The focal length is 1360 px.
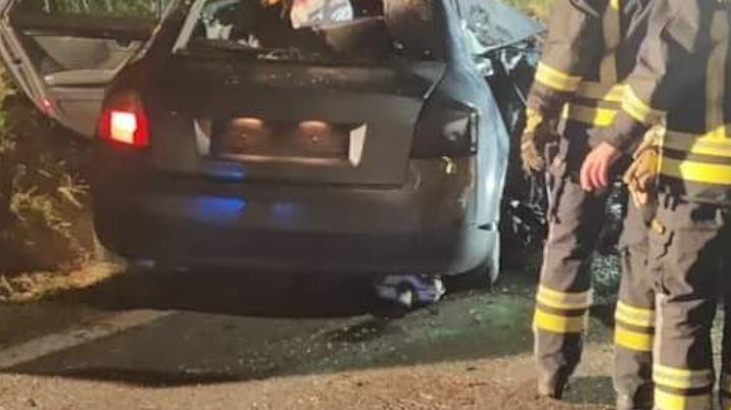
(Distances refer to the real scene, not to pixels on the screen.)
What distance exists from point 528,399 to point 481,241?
0.92 metres

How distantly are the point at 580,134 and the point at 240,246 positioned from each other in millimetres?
1453

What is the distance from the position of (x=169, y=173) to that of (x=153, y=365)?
762 millimetres

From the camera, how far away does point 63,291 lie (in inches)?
238

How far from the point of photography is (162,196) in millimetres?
5349

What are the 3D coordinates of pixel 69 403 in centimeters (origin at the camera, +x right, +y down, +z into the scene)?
(-99, 66, 464)

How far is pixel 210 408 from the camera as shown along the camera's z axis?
463 cm

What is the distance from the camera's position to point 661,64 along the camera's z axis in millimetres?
3957

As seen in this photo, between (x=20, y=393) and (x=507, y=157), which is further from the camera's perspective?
(x=507, y=157)

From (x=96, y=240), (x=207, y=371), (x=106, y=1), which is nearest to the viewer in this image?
(x=207, y=371)

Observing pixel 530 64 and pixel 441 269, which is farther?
pixel 530 64

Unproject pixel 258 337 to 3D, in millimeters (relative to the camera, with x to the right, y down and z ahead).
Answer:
(-421, 521, 5459)

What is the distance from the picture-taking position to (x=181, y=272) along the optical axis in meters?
6.35

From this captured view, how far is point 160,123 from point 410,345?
1.31 metres

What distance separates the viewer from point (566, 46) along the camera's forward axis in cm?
442

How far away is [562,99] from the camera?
14.6ft

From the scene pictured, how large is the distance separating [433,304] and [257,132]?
3.90 feet

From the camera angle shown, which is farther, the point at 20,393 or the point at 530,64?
the point at 530,64

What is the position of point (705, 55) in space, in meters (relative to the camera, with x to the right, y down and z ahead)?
(1.01, -0.44, 3.99)

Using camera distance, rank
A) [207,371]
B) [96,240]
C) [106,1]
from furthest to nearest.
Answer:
1. [106,1]
2. [96,240]
3. [207,371]

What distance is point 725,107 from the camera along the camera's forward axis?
13.3 ft

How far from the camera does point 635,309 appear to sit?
4445mm

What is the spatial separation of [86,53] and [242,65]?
4.67 feet
